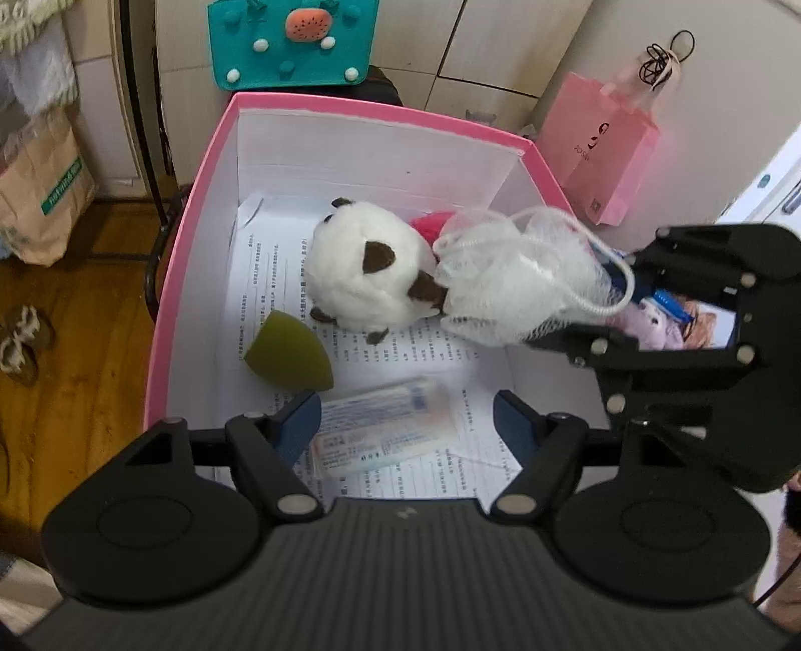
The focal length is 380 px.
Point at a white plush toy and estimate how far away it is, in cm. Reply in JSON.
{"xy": [368, 271], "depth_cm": 19.8}
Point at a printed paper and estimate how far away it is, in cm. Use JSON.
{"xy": [281, 281], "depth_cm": 25.1}
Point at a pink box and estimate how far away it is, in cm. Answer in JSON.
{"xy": [201, 211], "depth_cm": 14.7}
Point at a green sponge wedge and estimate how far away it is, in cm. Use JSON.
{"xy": [288, 353], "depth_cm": 19.5}
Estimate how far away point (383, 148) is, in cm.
23.6
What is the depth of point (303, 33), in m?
0.487
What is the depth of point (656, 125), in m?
0.598
